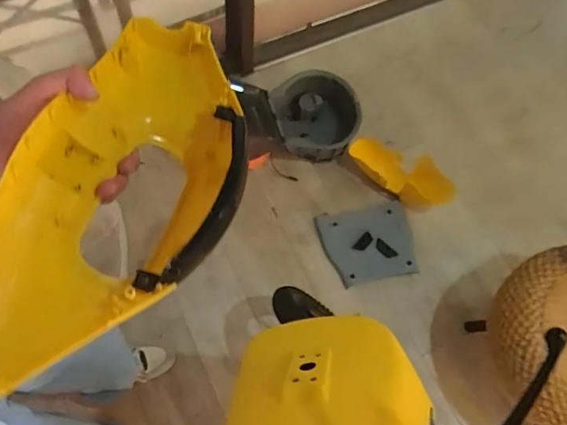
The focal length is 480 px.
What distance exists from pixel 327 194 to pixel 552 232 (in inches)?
26.86

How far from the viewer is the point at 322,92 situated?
1575 millimetres

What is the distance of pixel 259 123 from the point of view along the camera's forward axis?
153.3cm

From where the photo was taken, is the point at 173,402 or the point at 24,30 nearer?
the point at 173,402

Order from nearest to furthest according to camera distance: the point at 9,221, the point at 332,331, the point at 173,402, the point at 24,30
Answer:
1. the point at 9,221
2. the point at 332,331
3. the point at 173,402
4. the point at 24,30

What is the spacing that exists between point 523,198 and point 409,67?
604 millimetres

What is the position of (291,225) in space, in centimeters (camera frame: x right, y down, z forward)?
(2.4, 4.4, 153.8)

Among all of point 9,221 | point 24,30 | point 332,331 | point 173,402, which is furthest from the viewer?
point 24,30

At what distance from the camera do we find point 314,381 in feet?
2.114

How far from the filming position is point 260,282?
4.895 feet

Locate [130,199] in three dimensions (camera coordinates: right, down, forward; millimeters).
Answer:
(-498, -41, 1530)

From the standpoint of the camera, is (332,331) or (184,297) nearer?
(332,331)

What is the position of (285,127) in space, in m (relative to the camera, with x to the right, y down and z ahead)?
(0.003, -0.282, 1.638)

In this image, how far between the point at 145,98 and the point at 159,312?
108.4 centimetres

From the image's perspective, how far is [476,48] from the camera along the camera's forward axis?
182.5 cm

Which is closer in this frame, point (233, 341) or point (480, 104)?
point (233, 341)

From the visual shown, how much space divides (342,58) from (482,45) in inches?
19.79

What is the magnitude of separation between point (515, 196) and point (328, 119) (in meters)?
0.644

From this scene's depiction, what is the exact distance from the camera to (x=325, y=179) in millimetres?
1589

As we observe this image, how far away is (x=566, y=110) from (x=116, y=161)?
5.524 feet

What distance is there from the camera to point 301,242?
5.038 feet

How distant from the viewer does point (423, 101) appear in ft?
5.797

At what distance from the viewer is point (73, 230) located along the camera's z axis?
374mm
